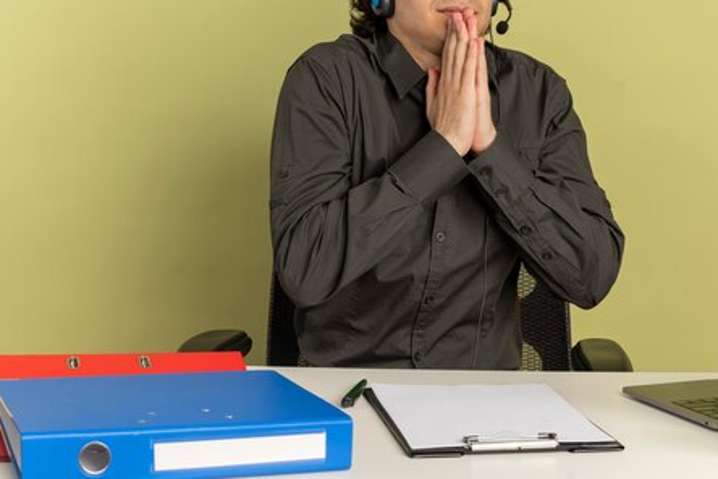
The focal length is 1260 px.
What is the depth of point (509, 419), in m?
1.55
